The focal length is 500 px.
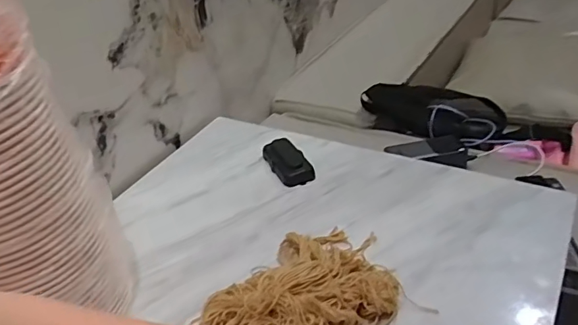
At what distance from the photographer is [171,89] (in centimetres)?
81.6

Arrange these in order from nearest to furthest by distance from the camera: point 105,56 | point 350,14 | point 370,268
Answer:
point 370,268
point 105,56
point 350,14

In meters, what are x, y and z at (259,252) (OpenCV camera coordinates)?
(-0.037, 0.114, 0.627)

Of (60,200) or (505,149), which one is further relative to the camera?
(505,149)

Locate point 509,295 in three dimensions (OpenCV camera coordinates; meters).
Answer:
(0.245, 0.148, 0.551)

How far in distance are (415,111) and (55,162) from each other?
0.741 metres

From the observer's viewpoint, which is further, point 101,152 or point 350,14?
point 350,14

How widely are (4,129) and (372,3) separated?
3.860 ft

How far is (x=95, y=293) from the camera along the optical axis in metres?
0.510

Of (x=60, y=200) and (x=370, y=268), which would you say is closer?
(x=60, y=200)

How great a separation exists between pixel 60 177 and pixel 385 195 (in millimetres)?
419

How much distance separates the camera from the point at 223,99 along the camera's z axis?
938 millimetres

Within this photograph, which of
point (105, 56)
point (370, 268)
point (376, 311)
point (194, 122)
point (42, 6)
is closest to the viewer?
point (376, 311)

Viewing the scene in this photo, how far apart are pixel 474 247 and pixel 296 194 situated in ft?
0.813

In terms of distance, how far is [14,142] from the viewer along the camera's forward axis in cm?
40.6

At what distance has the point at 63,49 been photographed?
25.93 inches

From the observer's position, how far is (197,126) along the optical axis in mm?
890

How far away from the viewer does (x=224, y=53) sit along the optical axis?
3.051ft

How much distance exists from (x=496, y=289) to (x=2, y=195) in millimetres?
510

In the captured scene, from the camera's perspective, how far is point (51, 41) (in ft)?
2.122

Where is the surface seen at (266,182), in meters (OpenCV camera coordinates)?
(-0.033, 0.030, 0.755)

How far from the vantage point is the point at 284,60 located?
45.02 inches

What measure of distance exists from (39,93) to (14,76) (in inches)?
1.36
